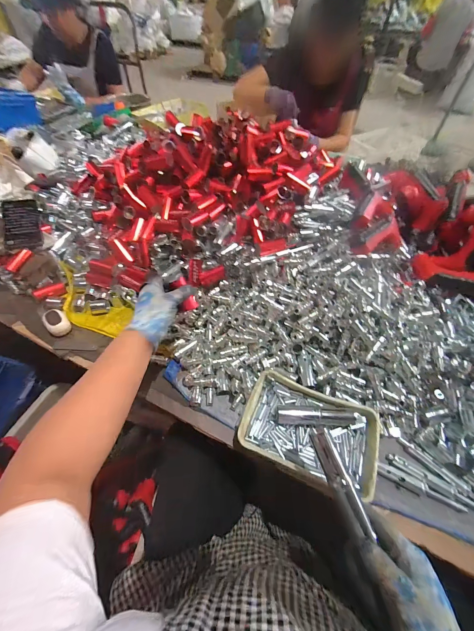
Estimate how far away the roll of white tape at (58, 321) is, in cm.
53.8
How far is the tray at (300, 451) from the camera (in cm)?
41.2
